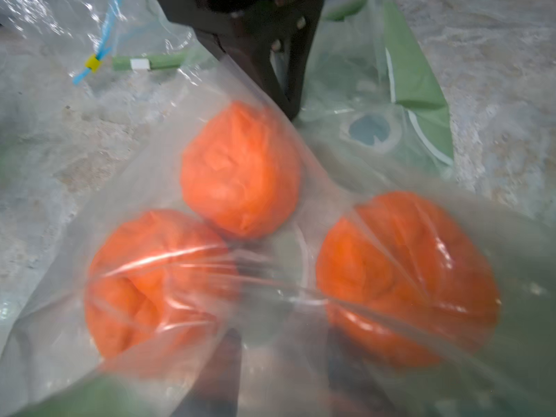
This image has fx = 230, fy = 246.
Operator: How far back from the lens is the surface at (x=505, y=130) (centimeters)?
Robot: Estimated at 15.9 cm.
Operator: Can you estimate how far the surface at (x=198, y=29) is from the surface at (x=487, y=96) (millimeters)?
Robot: Just about 203 mm.
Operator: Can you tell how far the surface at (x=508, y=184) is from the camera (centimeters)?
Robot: 14.4 cm from the camera.
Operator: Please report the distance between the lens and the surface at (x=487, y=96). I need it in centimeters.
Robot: I'd estimate 17.1 cm.
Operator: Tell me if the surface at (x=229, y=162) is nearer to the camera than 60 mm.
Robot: No
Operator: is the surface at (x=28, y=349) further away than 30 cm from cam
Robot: No
